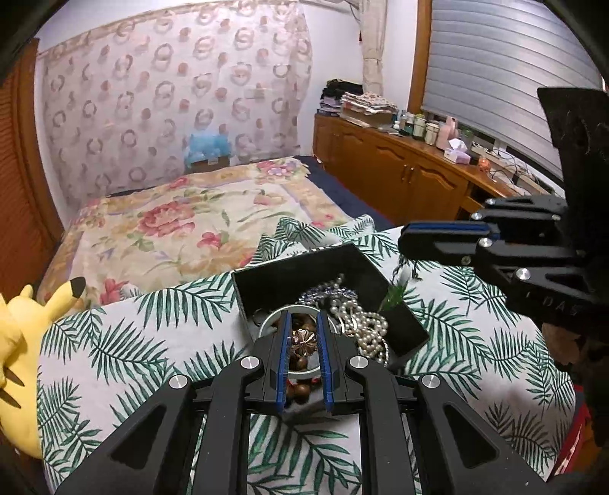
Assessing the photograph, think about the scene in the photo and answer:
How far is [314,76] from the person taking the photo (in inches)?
63.45

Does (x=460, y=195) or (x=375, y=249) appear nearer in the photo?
(x=375, y=249)

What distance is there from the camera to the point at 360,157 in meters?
1.58

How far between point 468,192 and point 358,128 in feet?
3.04

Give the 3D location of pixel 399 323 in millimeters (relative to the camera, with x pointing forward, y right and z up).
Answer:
(196, 86, -58)

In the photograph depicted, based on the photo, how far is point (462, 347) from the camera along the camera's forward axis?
21.3 centimetres

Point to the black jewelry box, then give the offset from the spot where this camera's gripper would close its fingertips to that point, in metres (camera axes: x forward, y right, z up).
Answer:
(289,274), offset (0.095, -0.015, 0.020)

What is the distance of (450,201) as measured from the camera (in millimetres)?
1056

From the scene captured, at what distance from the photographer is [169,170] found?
158.2 cm

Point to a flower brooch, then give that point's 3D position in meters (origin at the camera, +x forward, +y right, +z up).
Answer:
[303, 338], at (0.196, -0.001, -0.069)

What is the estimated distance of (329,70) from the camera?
1596mm

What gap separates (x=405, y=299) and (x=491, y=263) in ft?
0.63

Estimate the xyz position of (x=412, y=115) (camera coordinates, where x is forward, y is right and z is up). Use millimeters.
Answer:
(1377, 809, 1076)

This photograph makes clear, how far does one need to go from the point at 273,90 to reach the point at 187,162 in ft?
3.01

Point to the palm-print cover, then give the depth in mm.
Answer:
(113, 342), 181 mm

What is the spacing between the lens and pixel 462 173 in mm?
930

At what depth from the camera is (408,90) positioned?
1362mm

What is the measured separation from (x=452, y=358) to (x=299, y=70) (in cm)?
215.0

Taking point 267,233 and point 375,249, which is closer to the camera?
point 375,249
